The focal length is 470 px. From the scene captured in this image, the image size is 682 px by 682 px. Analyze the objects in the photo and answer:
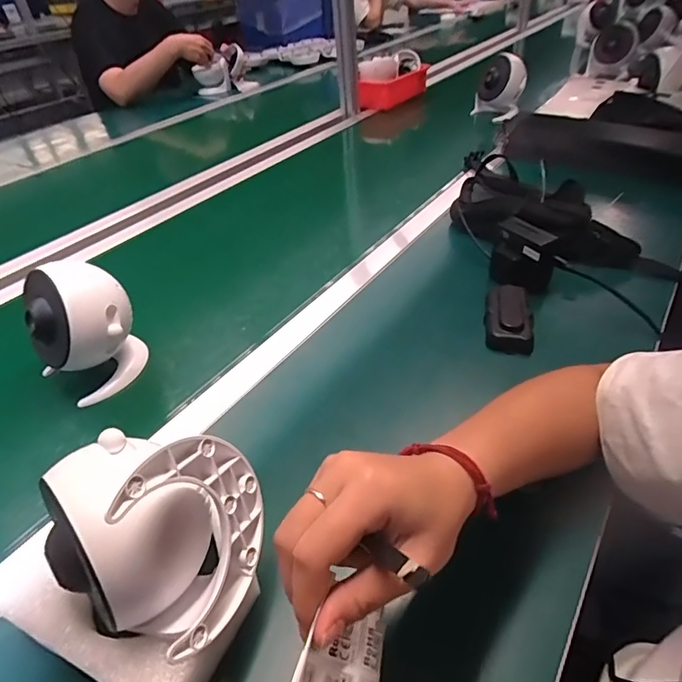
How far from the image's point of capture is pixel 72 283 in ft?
1.580

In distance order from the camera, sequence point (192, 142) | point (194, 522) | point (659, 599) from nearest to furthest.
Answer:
1. point (194, 522)
2. point (659, 599)
3. point (192, 142)

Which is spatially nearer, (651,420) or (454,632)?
(651,420)

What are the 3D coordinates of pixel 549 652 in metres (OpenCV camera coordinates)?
(0.138, 0.207, 0.315)

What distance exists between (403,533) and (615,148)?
0.889 meters

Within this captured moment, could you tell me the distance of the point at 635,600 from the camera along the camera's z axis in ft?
3.023

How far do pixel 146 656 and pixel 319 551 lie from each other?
170 millimetres

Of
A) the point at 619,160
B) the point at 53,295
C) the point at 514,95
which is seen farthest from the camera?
the point at 514,95

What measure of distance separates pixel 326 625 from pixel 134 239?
2.539 feet

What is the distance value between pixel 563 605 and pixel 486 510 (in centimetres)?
13.4

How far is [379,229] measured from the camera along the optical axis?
4.824ft

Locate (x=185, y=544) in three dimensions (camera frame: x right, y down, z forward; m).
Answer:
(-0.100, 0.131, 0.305)

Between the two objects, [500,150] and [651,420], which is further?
[500,150]

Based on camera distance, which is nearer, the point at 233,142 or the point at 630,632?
the point at 630,632

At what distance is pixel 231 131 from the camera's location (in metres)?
1.679

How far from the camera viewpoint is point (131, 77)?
156.4 centimetres

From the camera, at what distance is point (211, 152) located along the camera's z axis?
172.6 cm

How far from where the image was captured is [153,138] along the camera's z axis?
66.41 inches

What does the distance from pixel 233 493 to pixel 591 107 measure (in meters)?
1.551

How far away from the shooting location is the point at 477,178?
776mm

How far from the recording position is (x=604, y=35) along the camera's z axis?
4.445 feet

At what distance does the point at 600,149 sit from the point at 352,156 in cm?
70.6

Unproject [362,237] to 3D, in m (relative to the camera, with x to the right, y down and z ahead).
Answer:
(0.067, -0.322, 1.481)
